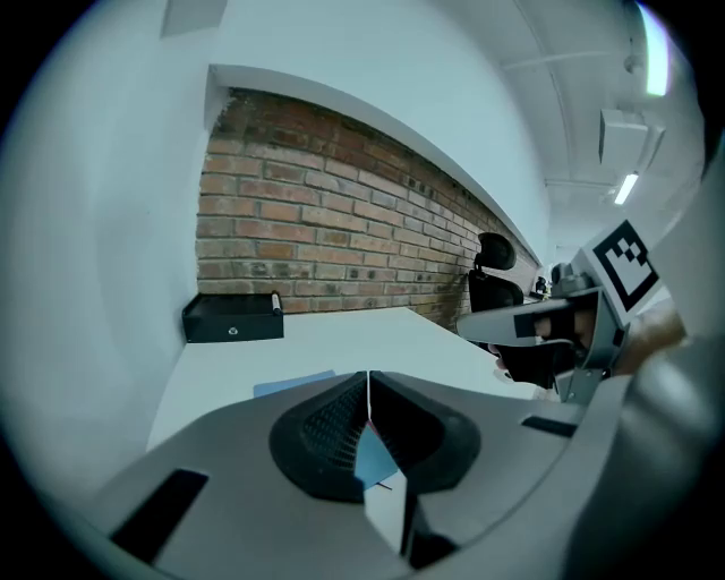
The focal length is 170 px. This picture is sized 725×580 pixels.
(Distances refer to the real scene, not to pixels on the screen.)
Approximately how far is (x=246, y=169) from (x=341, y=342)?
55.2 cm

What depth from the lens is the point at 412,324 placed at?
0.627 metres

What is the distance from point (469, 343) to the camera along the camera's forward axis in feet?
1.719

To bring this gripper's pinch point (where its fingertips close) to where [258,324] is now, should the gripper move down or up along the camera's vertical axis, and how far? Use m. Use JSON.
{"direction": "down", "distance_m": 0.034}

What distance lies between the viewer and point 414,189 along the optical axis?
672 millimetres

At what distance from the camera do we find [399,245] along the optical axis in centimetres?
71.1

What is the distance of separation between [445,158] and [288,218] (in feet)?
2.100

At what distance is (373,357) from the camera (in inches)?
15.80

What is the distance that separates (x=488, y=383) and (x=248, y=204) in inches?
30.97

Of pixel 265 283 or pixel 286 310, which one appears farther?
pixel 286 310

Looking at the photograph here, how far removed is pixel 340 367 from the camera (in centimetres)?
34.9

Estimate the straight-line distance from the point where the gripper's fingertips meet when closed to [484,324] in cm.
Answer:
10.4

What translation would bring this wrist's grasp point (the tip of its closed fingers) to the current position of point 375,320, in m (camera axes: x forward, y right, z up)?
(0.507, 0.030, -0.063)

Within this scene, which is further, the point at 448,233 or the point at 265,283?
the point at 448,233

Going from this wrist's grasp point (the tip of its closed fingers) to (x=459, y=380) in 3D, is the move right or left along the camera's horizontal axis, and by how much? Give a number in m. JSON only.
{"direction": "right", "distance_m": 0.214}

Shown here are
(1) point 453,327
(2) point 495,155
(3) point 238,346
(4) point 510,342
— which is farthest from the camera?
(1) point 453,327

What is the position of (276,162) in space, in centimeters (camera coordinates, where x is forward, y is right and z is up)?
(39.8, -25.5, 36.5)

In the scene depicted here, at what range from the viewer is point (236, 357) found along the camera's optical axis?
300 mm

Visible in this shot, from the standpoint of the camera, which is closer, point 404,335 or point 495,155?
point 404,335

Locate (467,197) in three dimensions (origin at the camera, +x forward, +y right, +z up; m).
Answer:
(0.889, 0.625, 0.557)

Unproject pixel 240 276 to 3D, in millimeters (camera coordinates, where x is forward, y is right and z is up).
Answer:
(437, -364, 33)

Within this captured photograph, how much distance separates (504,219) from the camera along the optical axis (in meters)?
1.081

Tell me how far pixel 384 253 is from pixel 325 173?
0.362 m

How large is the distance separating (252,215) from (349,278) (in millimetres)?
378

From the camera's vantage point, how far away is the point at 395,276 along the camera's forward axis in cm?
74.5

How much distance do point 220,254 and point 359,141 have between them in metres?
0.582

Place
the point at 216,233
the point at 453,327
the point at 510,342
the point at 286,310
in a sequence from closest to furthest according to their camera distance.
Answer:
1. the point at 510,342
2. the point at 216,233
3. the point at 286,310
4. the point at 453,327
